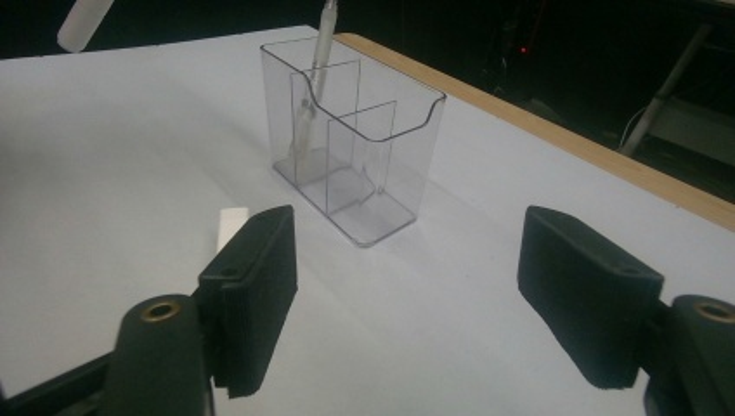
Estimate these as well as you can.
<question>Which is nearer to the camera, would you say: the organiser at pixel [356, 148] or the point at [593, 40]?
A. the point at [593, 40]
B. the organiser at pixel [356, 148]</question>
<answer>B.</answer>
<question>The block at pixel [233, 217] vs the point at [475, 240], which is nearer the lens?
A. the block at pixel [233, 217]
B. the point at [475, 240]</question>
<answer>A.</answer>
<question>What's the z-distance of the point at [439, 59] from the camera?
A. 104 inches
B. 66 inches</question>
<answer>B.</answer>
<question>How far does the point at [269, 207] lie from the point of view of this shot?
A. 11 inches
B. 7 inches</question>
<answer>A.</answer>
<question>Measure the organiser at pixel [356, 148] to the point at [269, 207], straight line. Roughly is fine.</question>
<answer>4 inches.</answer>
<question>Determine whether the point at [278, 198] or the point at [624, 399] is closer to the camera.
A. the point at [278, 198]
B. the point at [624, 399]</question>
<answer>B.</answer>
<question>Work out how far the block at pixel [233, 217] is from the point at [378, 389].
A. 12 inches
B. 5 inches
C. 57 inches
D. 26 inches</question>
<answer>B.</answer>
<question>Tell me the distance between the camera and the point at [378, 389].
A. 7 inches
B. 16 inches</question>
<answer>A.</answer>
